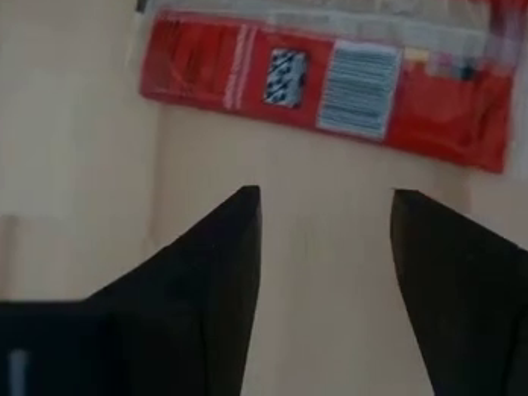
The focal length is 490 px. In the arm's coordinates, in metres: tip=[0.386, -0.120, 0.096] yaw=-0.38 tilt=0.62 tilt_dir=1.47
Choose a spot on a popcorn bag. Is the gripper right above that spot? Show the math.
Popcorn bag: at (343, 17)
Spot straight below the gripper: (361, 231)
Offset right in the image ≈ -0.003 m
Offset up in the image ≈ 0.092 m
Image right, in the arm's axes = (cos(yaw), sin(yaw)) = (cos(-0.38), sin(-0.38)) = (0.929, -0.371)
Image up, in the arm's axes = (-sin(yaw), cos(yaw)) = (0.371, 0.929)
Move = offset right × image right + offset up × image up = -0.003 × (0.929, -0.371) + 0.092 × (0.371, 0.929) = (0.031, 0.087) m
New position = tip + move = (0.386, -0.120) + (0.031, 0.087) = (0.417, -0.033) m
Distance to move = √(0.031² + 0.087²) = 0.092 m
Lined up (within 0.02 m)? 0.092 ≥ 0.02, so no
